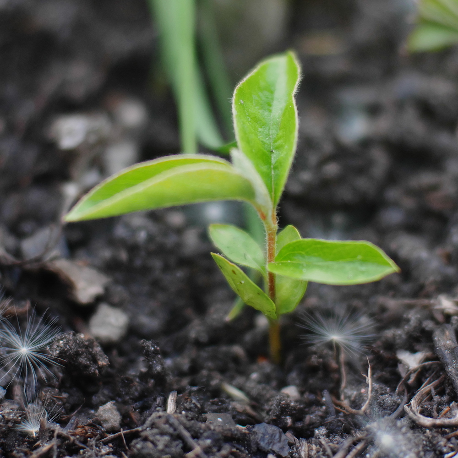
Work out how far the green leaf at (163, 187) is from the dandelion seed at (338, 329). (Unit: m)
About 0.053m.
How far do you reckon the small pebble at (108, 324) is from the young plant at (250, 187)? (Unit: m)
About 0.047m.
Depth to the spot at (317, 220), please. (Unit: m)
About 0.150m.
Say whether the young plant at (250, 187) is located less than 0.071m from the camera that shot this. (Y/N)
N.
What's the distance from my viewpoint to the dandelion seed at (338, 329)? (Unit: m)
About 0.119m.
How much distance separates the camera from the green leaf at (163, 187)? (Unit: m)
About 0.084m.
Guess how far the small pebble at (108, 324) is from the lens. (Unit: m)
About 0.120m.
